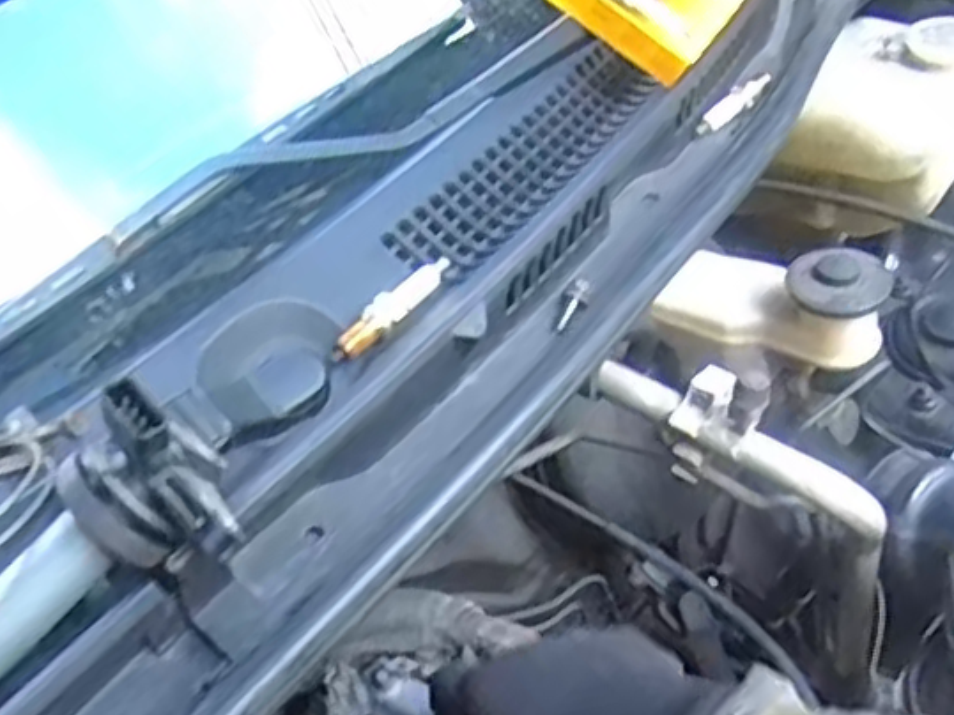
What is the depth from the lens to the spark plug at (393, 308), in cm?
47.1
